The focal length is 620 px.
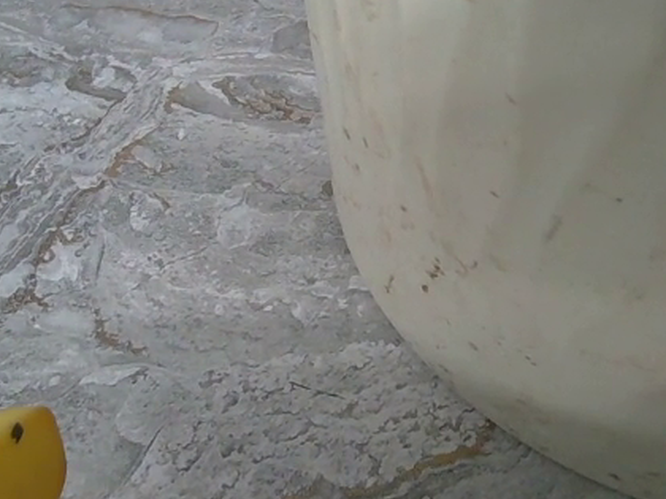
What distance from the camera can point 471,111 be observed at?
3.18 inches

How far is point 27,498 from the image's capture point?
90 millimetres

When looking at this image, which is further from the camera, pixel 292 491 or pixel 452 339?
pixel 292 491

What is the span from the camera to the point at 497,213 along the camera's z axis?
3.60 inches

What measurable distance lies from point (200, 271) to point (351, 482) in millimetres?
72

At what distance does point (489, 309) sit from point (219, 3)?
19.8 centimetres

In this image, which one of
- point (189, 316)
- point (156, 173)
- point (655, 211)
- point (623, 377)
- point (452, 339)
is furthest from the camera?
point (156, 173)

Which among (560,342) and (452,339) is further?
(452,339)

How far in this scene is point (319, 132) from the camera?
0.211 meters

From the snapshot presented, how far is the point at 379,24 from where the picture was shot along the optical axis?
84mm

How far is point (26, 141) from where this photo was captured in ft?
0.695

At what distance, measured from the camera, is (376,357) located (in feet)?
0.541

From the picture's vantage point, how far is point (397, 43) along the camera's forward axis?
0.273 feet

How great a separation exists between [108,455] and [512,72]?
13.1 cm

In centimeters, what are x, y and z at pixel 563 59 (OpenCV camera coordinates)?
(2.5, -2.1, 6.6)

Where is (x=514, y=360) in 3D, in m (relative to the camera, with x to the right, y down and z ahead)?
(0.034, 0.021, 0.117)

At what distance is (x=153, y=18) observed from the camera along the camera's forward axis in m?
0.249

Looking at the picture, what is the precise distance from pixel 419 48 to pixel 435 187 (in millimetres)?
25

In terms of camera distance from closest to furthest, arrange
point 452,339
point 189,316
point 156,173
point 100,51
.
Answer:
point 452,339, point 189,316, point 156,173, point 100,51

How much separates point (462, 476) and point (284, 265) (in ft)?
0.242

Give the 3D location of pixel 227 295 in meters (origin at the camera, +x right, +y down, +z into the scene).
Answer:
(-0.029, 0.013, 0.176)

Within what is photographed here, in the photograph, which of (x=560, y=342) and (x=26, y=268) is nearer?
(x=560, y=342)

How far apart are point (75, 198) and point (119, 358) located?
5.9 cm
